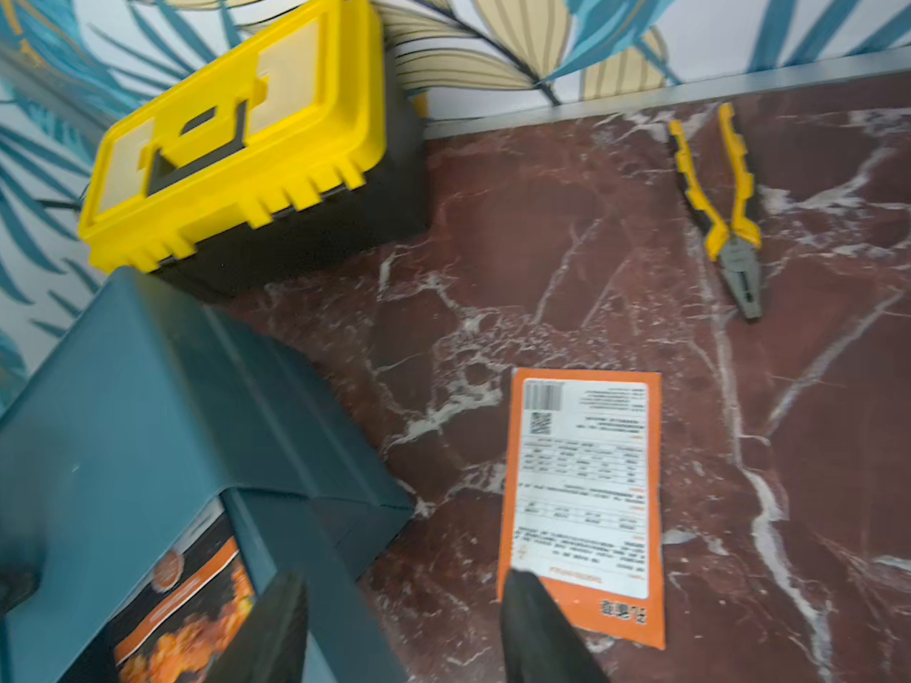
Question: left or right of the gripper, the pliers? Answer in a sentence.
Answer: The lateral correction needed for the pliers is to the right.

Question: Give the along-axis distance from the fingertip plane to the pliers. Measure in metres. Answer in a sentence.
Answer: Only counting the approach direction, the pliers are forward of the fingertip plane by 0.285 m.

